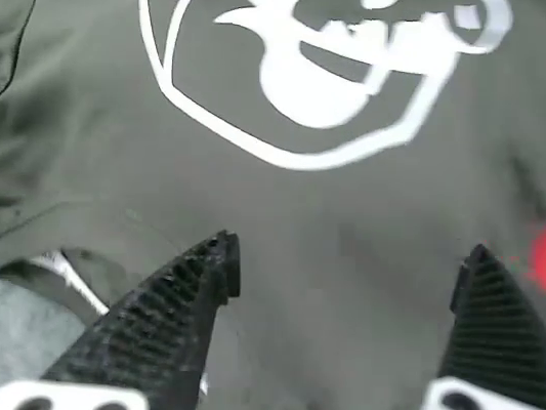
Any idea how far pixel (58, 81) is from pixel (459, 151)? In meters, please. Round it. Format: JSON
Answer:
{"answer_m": 0.21}
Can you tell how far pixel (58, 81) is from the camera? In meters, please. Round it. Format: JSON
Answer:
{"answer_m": 0.24}
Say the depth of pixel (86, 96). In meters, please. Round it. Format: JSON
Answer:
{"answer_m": 0.24}
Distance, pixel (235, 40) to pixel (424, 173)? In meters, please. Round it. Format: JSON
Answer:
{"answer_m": 0.12}
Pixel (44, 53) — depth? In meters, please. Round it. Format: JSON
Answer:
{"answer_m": 0.25}
